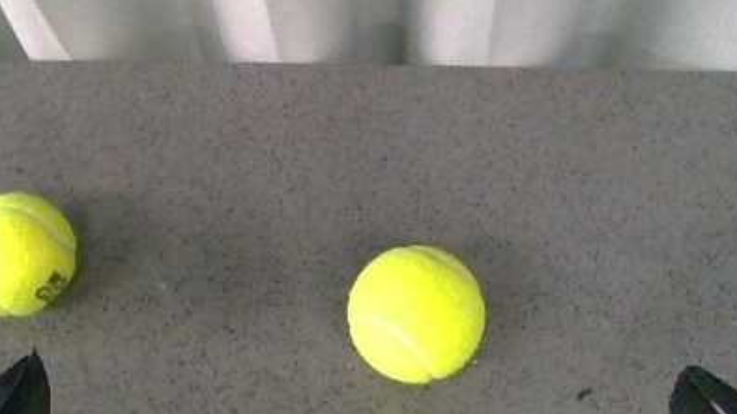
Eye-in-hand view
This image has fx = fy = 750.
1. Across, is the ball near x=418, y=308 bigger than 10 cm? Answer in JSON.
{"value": false}
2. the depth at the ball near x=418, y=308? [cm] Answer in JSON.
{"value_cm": 34.1}
